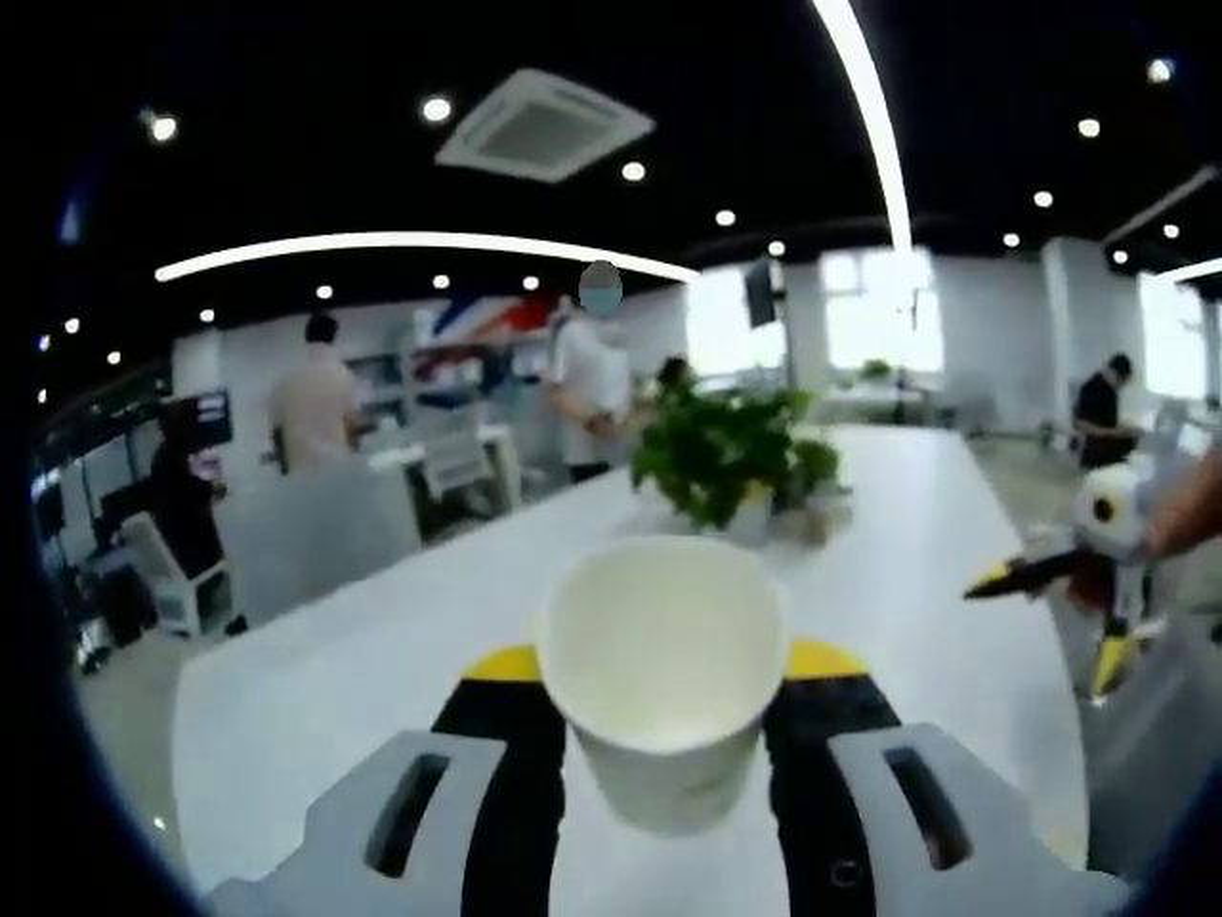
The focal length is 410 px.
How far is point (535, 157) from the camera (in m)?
1.838
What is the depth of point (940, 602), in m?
0.452
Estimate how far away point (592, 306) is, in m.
1.532
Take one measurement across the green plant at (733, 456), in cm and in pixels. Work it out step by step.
Physical size ≈ 22.3 cm
Edge pixels: (732, 519), (736, 391)
Apparent size = √((736 - 732)² + (519 - 391)²) = 128 px
